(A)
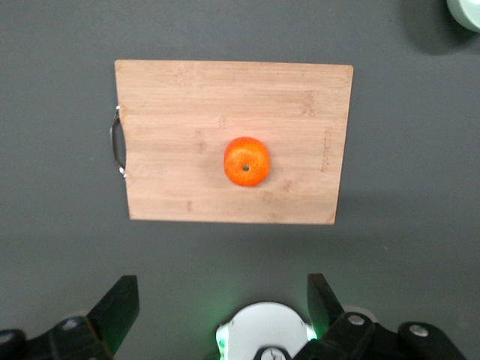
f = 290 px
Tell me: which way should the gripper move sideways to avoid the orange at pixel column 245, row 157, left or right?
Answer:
Left.
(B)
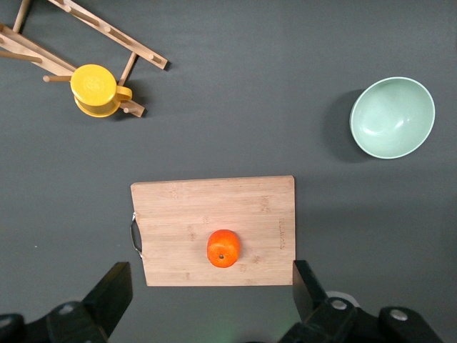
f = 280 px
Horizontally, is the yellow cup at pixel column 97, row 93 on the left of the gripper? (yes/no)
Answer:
Yes.
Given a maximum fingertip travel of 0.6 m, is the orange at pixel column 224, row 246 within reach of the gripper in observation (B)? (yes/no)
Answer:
Yes.
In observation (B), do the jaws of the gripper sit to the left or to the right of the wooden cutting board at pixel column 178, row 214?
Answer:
Right.
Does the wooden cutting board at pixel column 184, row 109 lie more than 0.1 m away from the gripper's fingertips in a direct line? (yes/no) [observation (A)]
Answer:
Yes.
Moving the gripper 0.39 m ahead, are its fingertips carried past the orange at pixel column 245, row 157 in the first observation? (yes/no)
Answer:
Yes.
